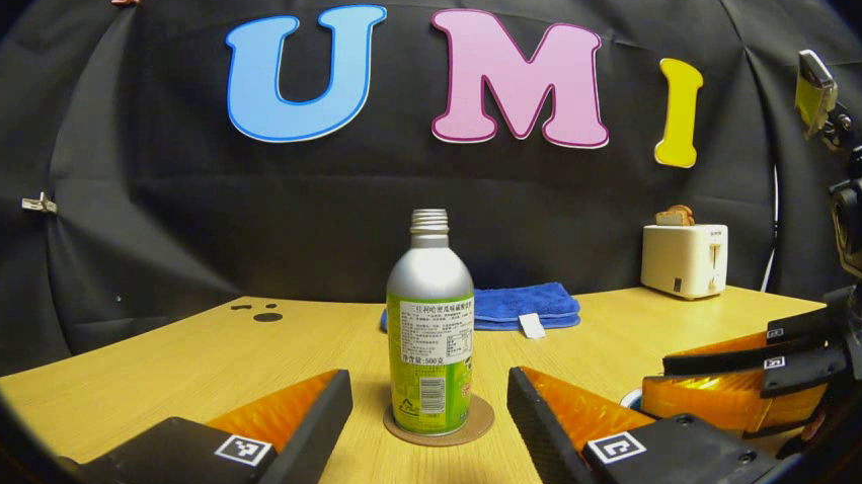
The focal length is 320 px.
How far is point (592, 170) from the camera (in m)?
0.582
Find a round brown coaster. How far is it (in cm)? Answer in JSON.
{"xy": [480, 420], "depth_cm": 24.0}
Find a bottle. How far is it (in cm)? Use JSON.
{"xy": [431, 281], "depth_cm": 21.2}
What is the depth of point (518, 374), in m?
0.132
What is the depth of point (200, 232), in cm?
52.4
